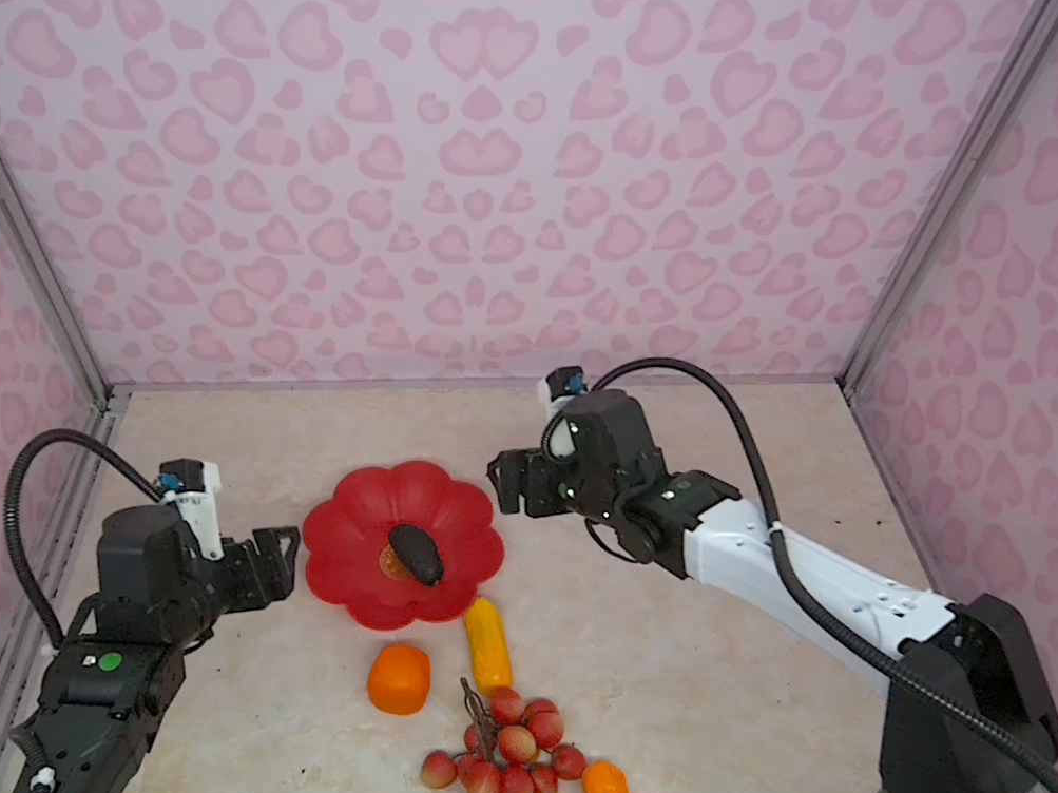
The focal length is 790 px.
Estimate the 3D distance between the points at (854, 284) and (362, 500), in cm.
77.2
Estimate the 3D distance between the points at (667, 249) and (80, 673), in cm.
89.7
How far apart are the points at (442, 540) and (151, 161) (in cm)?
60.5
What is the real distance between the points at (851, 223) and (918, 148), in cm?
11.5
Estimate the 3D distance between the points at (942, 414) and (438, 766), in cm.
82.5
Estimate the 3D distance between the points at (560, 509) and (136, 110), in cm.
68.3
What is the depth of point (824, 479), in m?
1.120
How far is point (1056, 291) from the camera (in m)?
0.891
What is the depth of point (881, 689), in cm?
50.0
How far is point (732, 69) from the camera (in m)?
0.913
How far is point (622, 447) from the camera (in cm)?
66.5
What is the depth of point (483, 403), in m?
1.214
